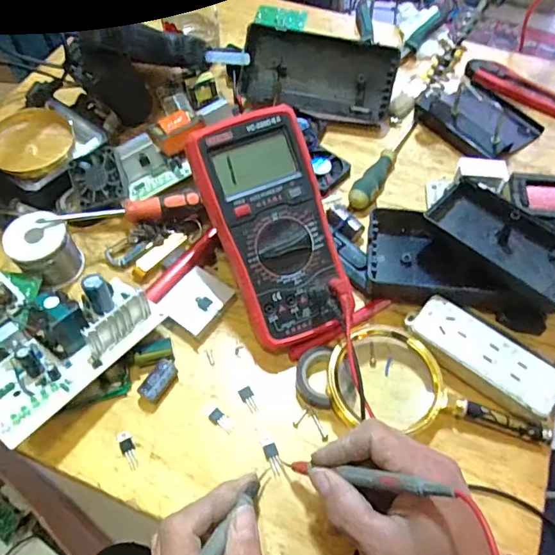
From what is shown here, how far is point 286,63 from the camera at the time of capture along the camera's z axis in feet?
1.86

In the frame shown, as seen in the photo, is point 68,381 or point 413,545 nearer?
point 413,545

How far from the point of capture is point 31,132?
19.84 inches

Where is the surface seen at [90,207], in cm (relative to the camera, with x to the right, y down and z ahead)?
(-18.1, -6.8, 47.5)

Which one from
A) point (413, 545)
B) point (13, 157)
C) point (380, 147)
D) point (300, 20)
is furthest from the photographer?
point (300, 20)

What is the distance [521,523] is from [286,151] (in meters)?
0.32

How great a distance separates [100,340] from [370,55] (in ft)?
1.36

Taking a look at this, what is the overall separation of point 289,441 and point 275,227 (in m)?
0.17

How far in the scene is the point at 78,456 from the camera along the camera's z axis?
38.0cm

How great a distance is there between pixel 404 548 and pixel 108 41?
476 millimetres

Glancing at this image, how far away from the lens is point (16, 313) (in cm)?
40.0

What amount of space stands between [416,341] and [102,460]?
0.26m

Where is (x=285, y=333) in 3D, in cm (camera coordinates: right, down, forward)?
(0.6, 4.5, 39.7)

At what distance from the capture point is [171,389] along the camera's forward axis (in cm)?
40.7

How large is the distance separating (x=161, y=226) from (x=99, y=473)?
0.22m

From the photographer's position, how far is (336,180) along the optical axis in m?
0.51

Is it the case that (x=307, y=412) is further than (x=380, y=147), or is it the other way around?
(x=380, y=147)

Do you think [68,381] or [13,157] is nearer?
[68,381]

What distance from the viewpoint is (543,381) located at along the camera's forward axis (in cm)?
37.8

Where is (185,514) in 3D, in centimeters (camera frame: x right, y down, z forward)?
(-5.5, 14.3, 29.5)

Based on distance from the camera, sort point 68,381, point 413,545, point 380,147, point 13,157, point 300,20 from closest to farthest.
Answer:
point 413,545
point 68,381
point 13,157
point 380,147
point 300,20

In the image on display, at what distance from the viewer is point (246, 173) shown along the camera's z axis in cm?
38.3

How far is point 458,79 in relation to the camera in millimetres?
612
